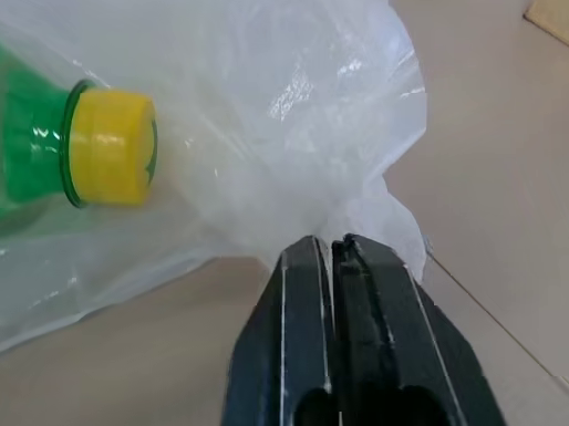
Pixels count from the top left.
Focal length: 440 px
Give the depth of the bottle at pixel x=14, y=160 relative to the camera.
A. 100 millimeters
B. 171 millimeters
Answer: A
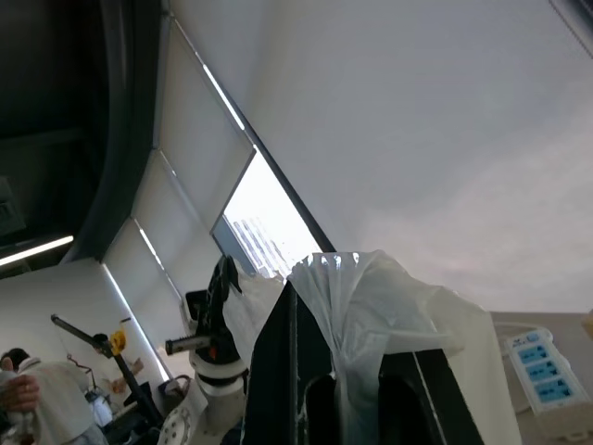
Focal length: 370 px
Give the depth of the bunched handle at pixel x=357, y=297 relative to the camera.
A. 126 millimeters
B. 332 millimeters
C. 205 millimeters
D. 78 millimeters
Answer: D
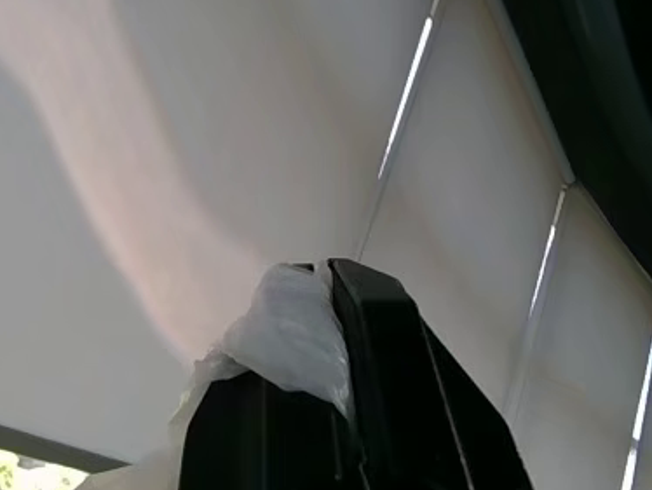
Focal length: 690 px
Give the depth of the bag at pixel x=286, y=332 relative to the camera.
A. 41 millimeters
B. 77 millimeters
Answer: B
